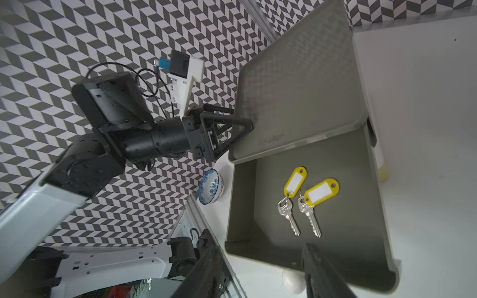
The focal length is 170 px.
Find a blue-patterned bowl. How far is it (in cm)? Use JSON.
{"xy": [211, 189], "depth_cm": 60.2}
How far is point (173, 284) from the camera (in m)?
0.564
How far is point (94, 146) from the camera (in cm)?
24.3
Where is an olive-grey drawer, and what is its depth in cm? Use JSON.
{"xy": [348, 206], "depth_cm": 19.2}
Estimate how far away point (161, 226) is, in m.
0.752
